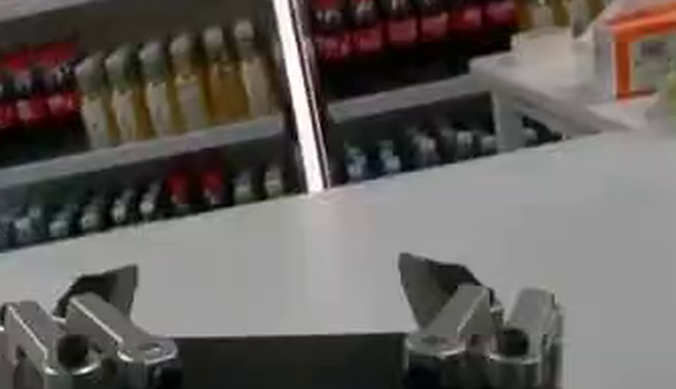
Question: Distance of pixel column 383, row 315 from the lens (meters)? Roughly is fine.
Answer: 0.46

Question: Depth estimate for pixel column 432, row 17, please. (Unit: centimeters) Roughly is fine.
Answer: 142

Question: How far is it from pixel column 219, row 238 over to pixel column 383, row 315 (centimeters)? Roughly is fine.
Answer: 23

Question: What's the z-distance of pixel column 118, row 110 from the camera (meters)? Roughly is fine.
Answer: 1.41

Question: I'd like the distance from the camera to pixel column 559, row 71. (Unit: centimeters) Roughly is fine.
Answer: 107

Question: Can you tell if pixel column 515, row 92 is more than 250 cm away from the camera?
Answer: no

